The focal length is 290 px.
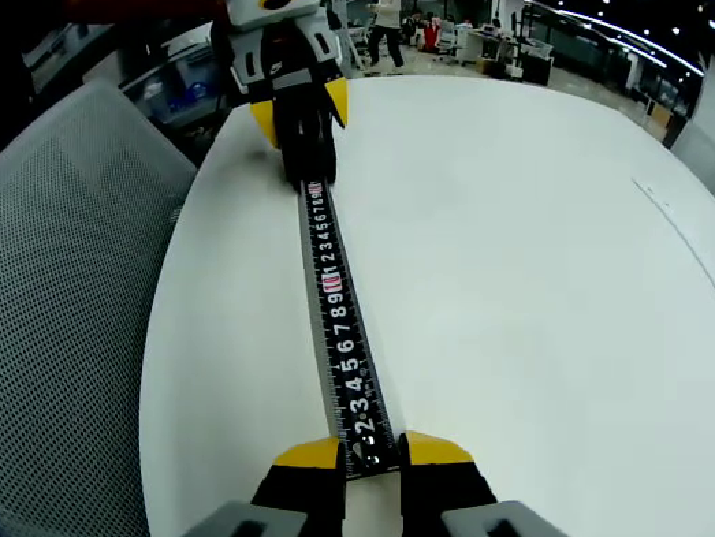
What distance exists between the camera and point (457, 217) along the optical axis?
0.21 m

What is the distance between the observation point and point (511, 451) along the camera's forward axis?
10.6 cm

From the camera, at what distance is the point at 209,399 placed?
0.14 metres

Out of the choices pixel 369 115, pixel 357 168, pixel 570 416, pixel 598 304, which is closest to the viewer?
pixel 570 416

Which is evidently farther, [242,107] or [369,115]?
[242,107]

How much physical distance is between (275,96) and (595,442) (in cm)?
33.9

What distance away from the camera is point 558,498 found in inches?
3.27

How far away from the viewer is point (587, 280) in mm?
166

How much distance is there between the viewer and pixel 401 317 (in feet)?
0.53

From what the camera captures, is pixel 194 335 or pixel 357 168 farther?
pixel 357 168

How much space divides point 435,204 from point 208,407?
216mm

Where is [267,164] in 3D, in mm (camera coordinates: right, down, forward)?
(-100, -116, 295)

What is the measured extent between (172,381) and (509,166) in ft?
1.15

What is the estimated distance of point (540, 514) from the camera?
0.263ft

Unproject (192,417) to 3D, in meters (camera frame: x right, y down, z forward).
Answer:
(-0.098, 0.082, 0.131)

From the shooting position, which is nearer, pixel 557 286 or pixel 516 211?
pixel 557 286

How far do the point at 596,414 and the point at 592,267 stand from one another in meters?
0.12

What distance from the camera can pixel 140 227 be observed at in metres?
0.23

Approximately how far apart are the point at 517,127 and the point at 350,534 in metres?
0.47

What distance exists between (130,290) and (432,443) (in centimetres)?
25.8

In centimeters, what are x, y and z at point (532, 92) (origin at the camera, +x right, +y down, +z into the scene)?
(40.1, -43.8, 50.2)

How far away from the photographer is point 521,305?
159mm

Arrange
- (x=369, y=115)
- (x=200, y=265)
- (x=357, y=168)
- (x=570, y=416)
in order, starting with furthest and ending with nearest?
(x=369, y=115), (x=357, y=168), (x=200, y=265), (x=570, y=416)
